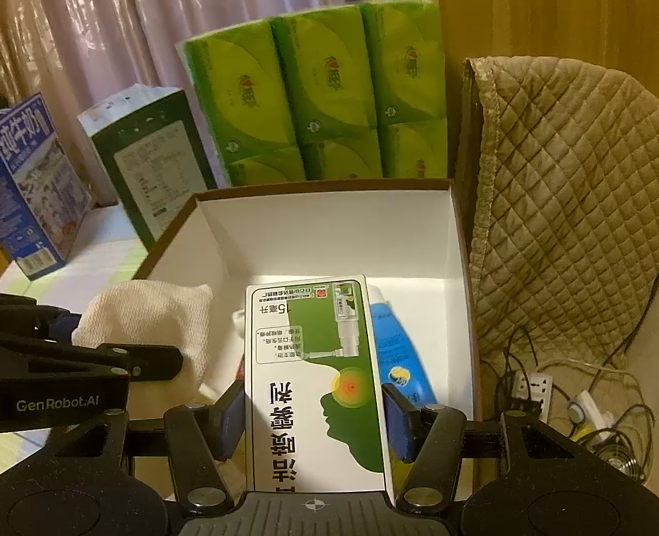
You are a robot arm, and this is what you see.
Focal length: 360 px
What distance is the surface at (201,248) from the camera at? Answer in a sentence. It's roughly 36.0 centimeters from the lens.
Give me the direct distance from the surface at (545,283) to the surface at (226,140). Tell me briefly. 51.1 centimeters or so.
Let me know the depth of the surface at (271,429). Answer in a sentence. It's about 11.9 centimeters away.
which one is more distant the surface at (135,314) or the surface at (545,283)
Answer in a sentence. The surface at (545,283) is the more distant one.
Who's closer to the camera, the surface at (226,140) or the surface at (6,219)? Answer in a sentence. The surface at (226,140) is closest.
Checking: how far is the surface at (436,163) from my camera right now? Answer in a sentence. The depth is 40.5 centimeters.
